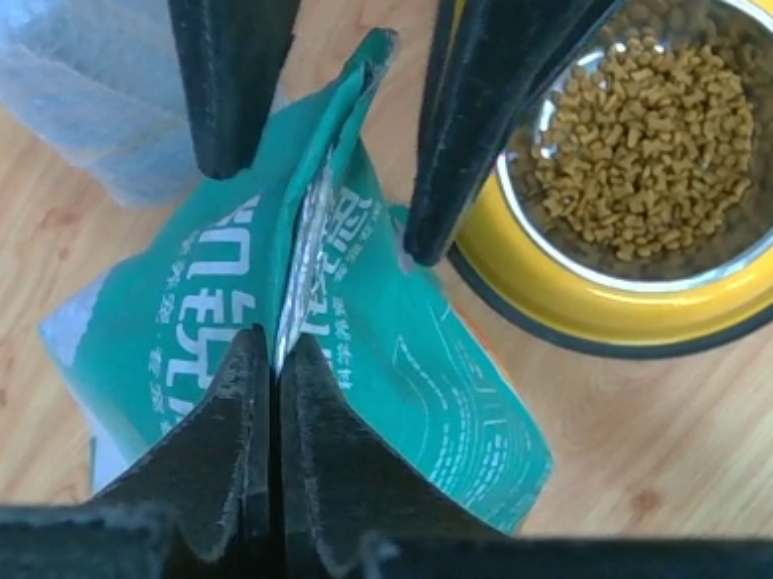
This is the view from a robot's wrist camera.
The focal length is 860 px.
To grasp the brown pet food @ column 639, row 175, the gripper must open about 9.5 centimetres.
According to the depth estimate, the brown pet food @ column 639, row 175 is 40.9 centimetres from the camera.
